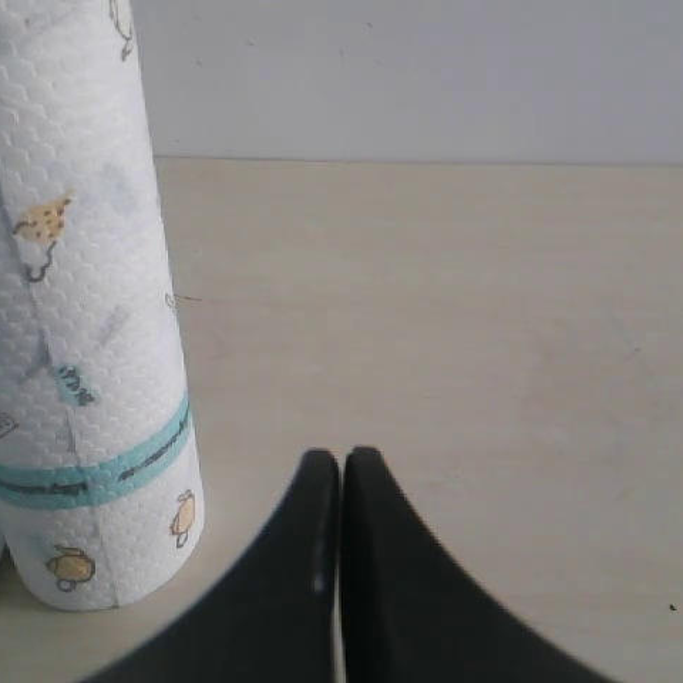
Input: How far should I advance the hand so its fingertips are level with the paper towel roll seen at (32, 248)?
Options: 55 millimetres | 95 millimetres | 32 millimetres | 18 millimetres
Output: 95 millimetres
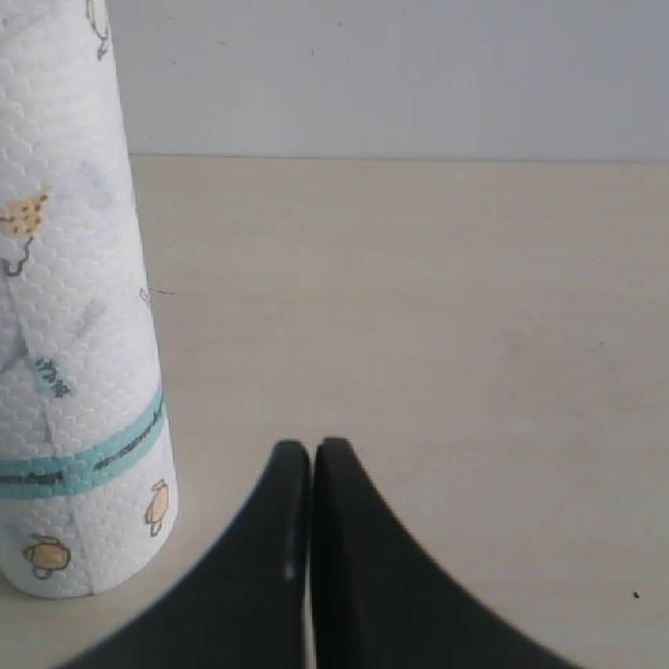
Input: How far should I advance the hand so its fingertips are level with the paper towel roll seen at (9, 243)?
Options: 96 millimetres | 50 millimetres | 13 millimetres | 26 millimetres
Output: 96 millimetres
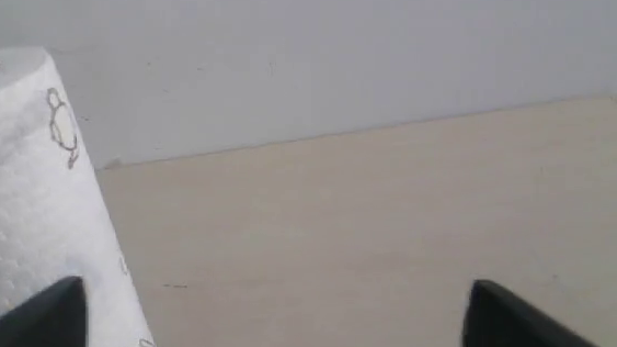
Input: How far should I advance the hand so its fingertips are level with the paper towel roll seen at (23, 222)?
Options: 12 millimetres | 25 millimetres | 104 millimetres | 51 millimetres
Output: 51 millimetres
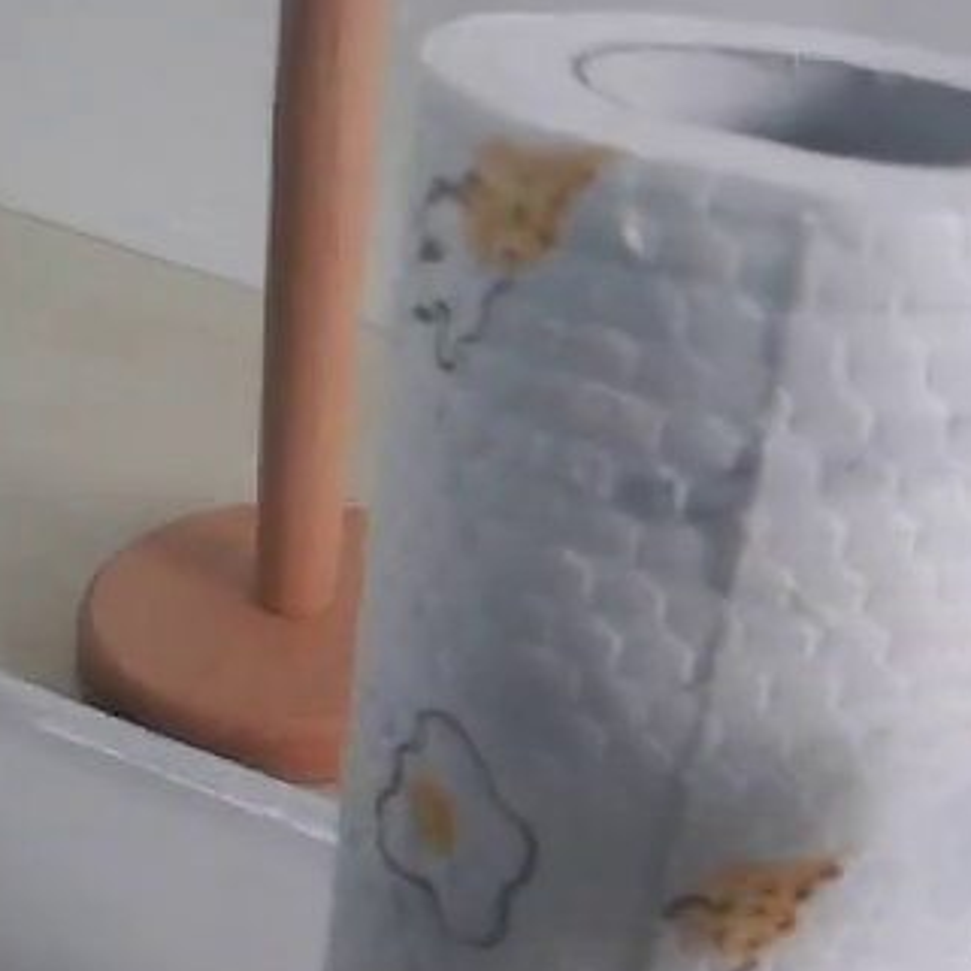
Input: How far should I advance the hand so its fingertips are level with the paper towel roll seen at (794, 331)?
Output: 15 millimetres
